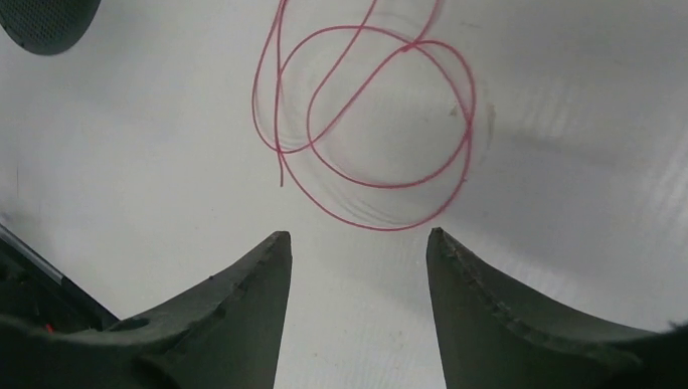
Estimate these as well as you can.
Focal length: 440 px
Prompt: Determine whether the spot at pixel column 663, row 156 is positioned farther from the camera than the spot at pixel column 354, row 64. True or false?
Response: false

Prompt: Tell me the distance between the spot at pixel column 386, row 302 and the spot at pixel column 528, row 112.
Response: approximately 114 mm

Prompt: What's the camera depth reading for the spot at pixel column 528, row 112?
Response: approximately 168 mm

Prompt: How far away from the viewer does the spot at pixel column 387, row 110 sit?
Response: approximately 201 mm

